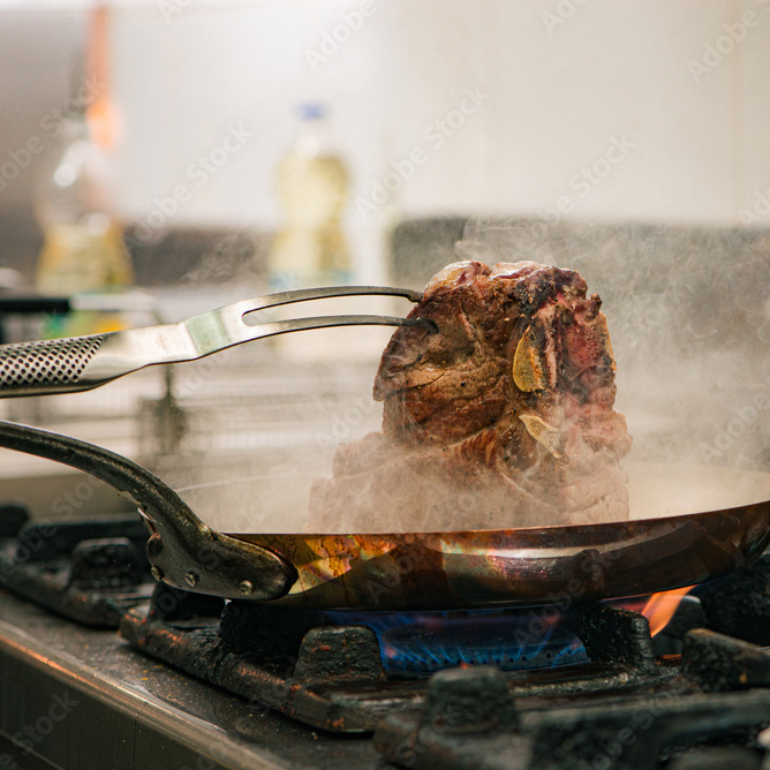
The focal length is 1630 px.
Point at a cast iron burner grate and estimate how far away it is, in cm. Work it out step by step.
Position in the image: (355, 663)
Edge pixels: (120, 631), (673, 667)
Apparent size = √((673 − 120)² + (667 − 631)²) = 554 px
Real size ≈ 26.4 cm
Depth = focal length × real size ÷ apparent size = 1630 × 26.4 ÷ 554 = 77.7 cm
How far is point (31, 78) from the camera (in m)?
2.037
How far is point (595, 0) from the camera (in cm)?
143.2
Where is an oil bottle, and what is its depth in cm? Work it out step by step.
Position in the image: (310, 208)
Edge pixels: (306, 286), (315, 102)
Apparent size = √((315 − 306)² + (286 − 102)²) = 184 px
Real size ≈ 22.8 cm
Depth = focal length × real size ÷ apparent size = 1630 × 22.8 ÷ 184 = 202.0 cm
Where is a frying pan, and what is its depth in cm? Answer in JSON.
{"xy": [447, 551], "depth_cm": 73.8}
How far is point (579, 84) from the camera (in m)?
1.425
